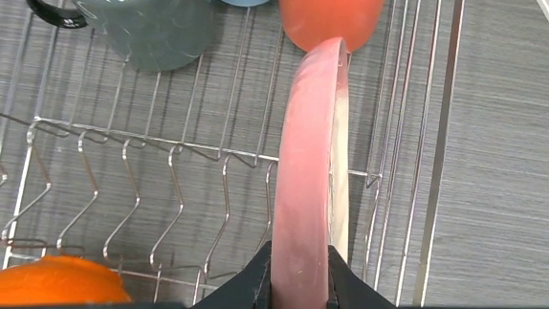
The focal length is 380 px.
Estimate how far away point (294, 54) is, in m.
0.330
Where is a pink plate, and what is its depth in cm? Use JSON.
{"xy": [311, 205], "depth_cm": 9.8}
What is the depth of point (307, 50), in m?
0.303
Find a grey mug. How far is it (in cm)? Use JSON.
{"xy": [154, 20], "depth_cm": 23.5}
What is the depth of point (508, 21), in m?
0.343
